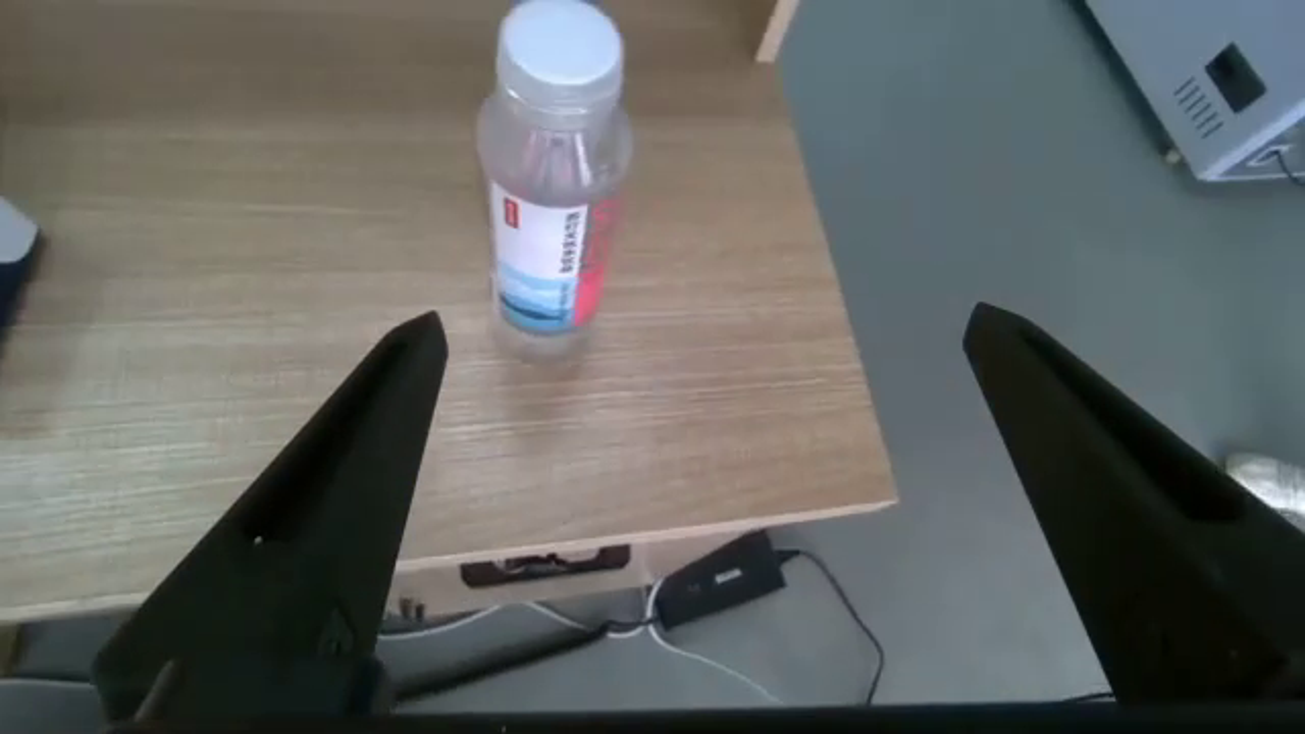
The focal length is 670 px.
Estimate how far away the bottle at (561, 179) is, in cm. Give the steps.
Actual size ≈ 4.9 cm
Opposite edges: (488, 179), (622, 179)
Size in pixels = 622 − 488 = 134 px
Distance = focal length × actual size / size in pixels = 670 × 4.9 / 134 = 24.5 cm
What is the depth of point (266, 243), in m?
0.375
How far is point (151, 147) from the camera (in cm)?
38.2
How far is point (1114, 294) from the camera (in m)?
1.477
